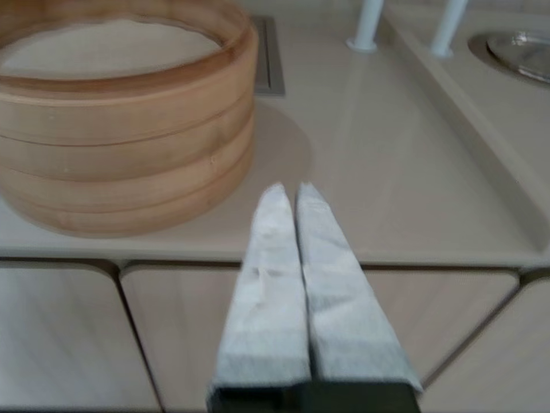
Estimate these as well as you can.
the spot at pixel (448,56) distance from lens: 0.70 m
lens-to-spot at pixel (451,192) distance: 0.41 m
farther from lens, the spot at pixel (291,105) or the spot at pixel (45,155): the spot at pixel (291,105)
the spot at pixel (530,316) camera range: 0.43 m
